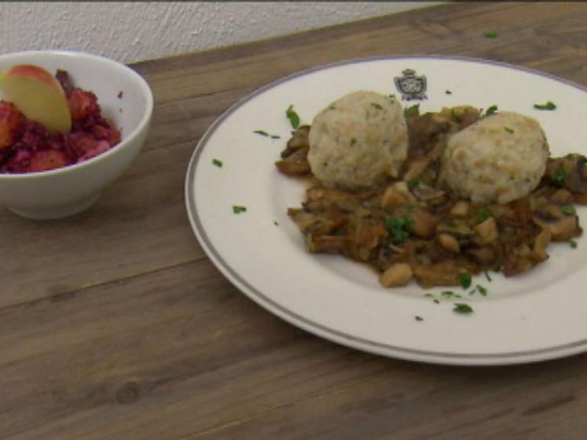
- the round white dumpling at (496, 158) width estimate: 0.067 m
- the sliced brown mushroom at (556, 222) end-to-end length: 0.029 m
- camera depth of the round white dumpling at (496, 158): 0.764 m
